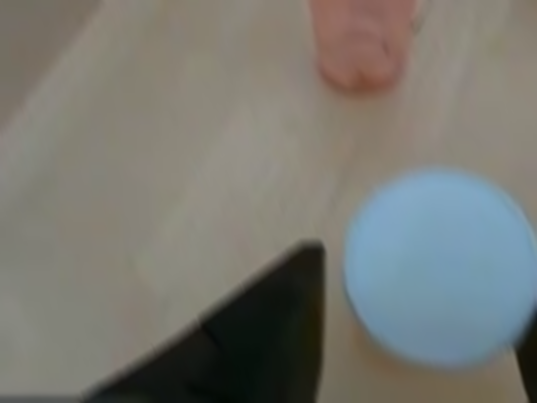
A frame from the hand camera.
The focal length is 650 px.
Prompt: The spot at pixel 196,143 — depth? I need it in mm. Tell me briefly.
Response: Approximately 157 mm.

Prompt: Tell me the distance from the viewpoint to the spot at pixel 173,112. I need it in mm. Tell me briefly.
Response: Roughly 160 mm.

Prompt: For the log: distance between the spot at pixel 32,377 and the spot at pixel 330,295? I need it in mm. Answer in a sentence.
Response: My estimate is 65 mm.

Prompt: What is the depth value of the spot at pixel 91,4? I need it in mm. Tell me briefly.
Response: Approximately 171 mm.

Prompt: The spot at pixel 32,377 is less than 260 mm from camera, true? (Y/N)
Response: Y

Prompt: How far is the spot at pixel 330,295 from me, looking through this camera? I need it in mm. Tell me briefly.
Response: 143 mm or so.

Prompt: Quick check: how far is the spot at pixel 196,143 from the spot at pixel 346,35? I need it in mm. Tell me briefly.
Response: Straight line: 47 mm.

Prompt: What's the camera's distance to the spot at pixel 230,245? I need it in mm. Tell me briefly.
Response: About 149 mm from the camera.

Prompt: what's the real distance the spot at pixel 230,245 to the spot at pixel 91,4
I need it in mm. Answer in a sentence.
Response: My estimate is 74 mm.

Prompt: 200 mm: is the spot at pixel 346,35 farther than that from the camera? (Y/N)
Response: N

